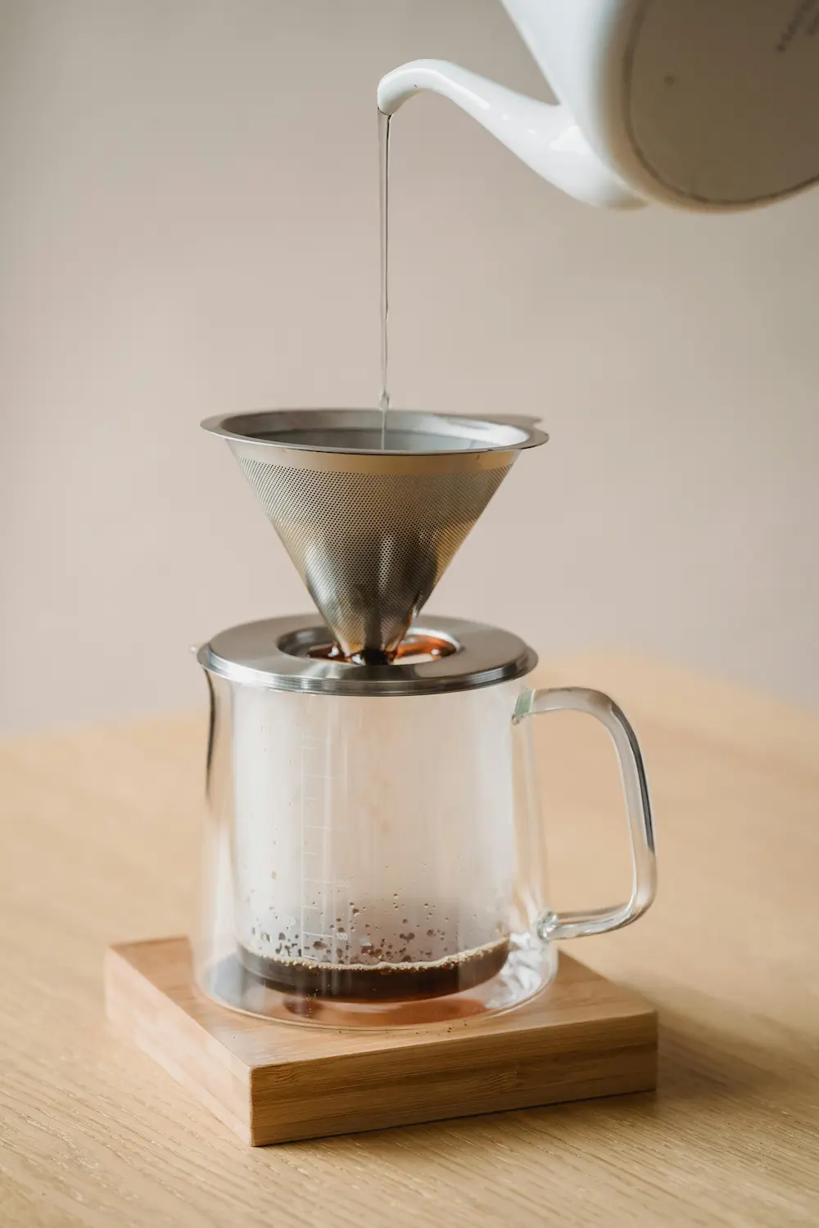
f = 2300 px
Q: Checking: how far is the stainless steel cone filter at pixel x=373, y=505 from my camera right now?
A: In this image, the depth of the stainless steel cone filter at pixel x=373, y=505 is roughly 715 millimetres.
Q: Checking: how far is the glass carafe handle at pixel x=631, y=800 from my camera right now?
A: In this image, the depth of the glass carafe handle at pixel x=631, y=800 is roughly 743 millimetres.
Q: Checking: how far is the filter rim at pixel x=371, y=422 from my camera right now?
A: In this image, the depth of the filter rim at pixel x=371, y=422 is roughly 784 millimetres.
Q: Checking: how far is the stainless steel lid at pixel x=329, y=675 from my camera right now?
A: In this image, the depth of the stainless steel lid at pixel x=329, y=675 is roughly 726 millimetres.
Q: Checking: how far is the surface at x=487, y=958 from my camera right now?
A: In this image, the depth of the surface at x=487, y=958 is roughly 753 millimetres.
